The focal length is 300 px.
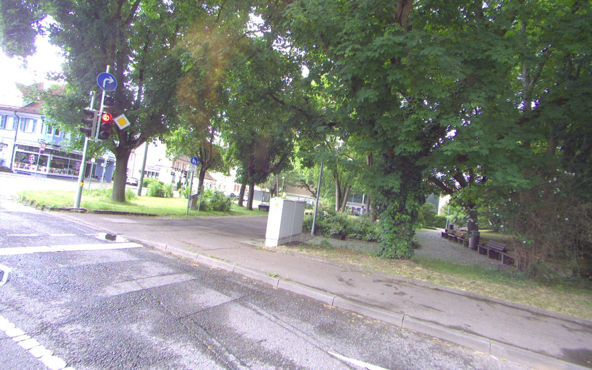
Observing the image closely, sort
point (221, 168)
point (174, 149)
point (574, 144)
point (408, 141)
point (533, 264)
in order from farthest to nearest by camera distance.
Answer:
point (221, 168) → point (174, 149) → point (574, 144) → point (533, 264) → point (408, 141)

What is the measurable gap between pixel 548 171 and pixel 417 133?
10.6 feet

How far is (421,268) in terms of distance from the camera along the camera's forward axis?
766 centimetres

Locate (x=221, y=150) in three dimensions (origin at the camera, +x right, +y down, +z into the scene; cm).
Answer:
(-776, -424, 3101)

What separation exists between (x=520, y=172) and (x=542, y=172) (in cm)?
224

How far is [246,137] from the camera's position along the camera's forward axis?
70.4 ft

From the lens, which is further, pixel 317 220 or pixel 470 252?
pixel 470 252

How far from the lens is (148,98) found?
461 inches

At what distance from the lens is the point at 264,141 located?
23.1m

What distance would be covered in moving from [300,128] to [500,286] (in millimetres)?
6755

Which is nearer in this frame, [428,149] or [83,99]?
[428,149]

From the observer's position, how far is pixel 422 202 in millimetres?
8489

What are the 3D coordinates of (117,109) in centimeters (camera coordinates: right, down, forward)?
(-884, -399, 1500)

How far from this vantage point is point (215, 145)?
3237cm

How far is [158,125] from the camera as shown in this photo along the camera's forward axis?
1410cm

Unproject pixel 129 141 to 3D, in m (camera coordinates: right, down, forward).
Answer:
(-8.83, -2.59, 15.98)

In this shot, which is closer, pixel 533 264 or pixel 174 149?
pixel 533 264

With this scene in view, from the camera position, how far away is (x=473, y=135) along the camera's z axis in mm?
6015

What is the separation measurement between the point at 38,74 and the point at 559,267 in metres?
22.4

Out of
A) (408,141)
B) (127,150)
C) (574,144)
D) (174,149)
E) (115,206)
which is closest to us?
(408,141)

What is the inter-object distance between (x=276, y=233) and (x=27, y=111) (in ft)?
144

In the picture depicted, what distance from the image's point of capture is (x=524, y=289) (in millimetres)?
7033

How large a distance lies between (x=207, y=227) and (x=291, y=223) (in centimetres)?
438
